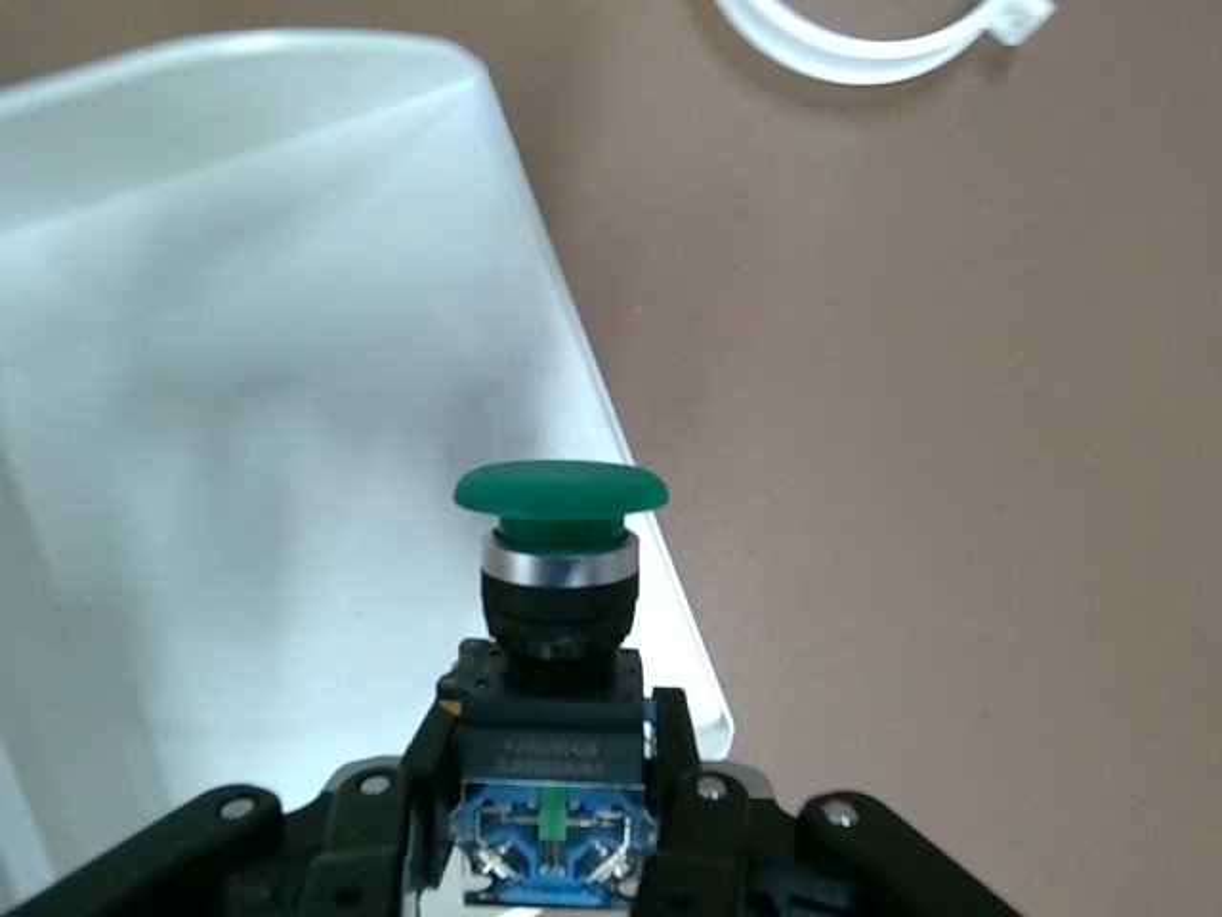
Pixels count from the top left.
> how long the green cap seen at (560, 491) in real life
(in inches)
1.4 inches.
